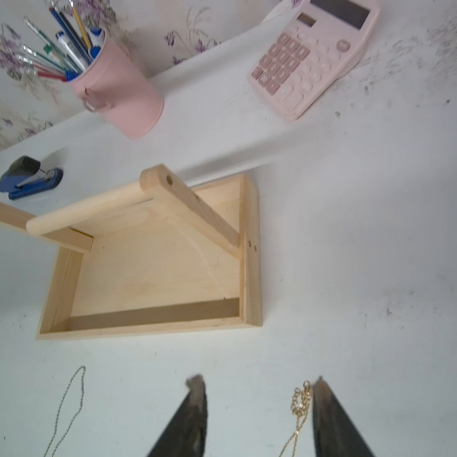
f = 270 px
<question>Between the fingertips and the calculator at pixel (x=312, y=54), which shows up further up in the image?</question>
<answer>In the image, the calculator at pixel (x=312, y=54) appears further up.</answer>
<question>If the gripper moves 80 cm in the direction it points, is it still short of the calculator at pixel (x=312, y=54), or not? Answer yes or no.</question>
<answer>No</answer>
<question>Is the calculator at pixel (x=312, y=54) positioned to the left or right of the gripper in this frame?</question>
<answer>Going by the photo, right.</answer>
